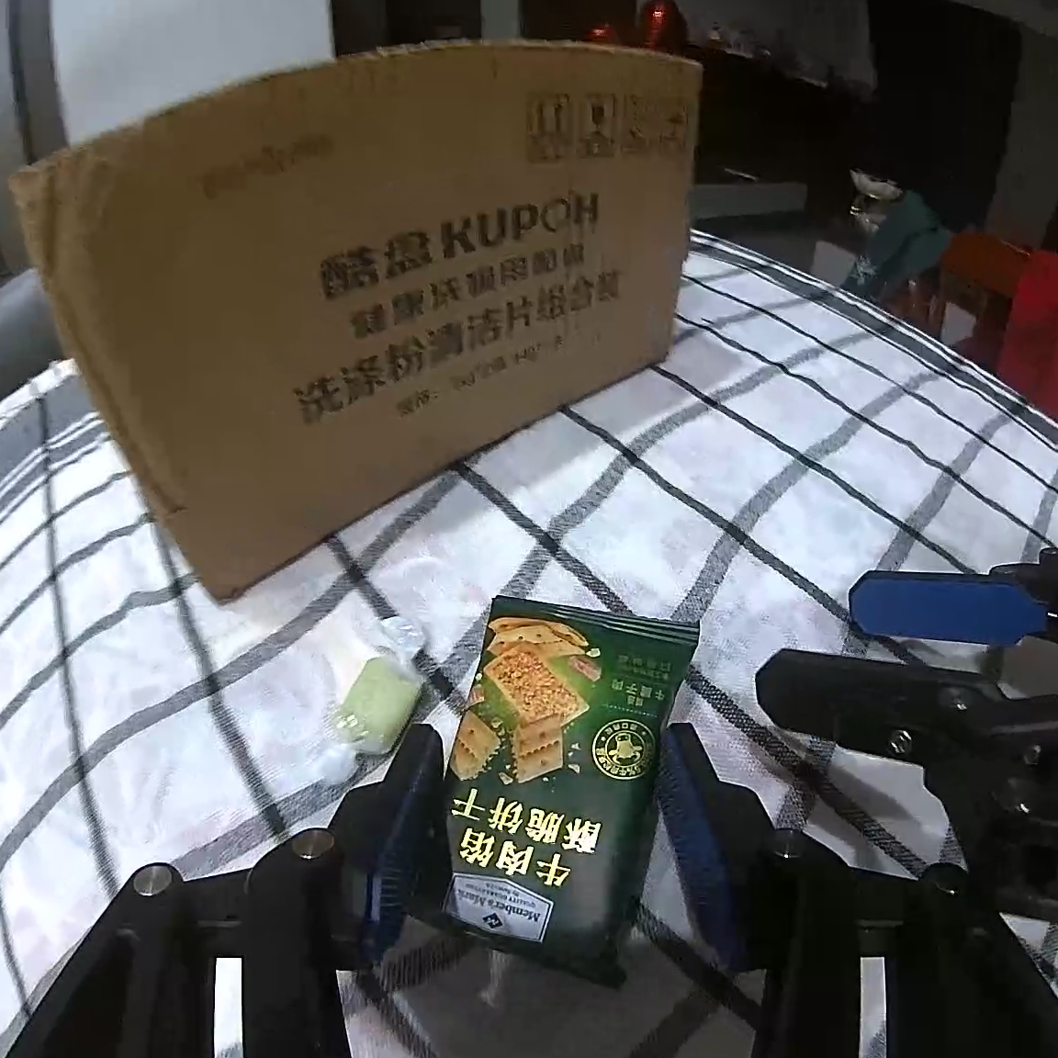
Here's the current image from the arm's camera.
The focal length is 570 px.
Considering only the image's vertical axis, the way the large brown KUPOH cardboard box near [313, 287] lies from the green cracker packet is up.
In this picture, the green cracker packet is positioned, with respect to the large brown KUPOH cardboard box near [313, 287], to the right.
